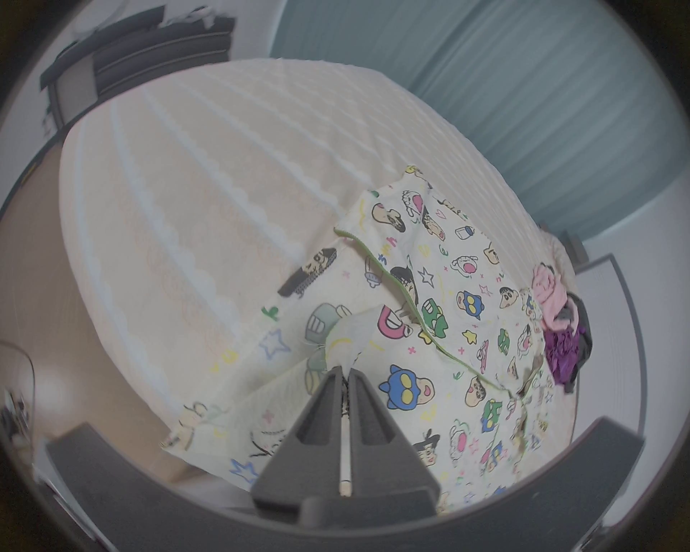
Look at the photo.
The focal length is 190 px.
Length of the straight line joining the point at 374,269 and the point at 305,328 (centimeters)? A rough figure will do.

9 cm

From the camera, how far is the point at 379,269 (centimeters)? A rough figure will do.

19 cm

Hey, which is nearer the camera, the point at 305,328 or the point at 321,232?

The point at 305,328

Which is farther from the spot the photo was taken from, the point at 316,187 or the point at 240,424?

The point at 316,187

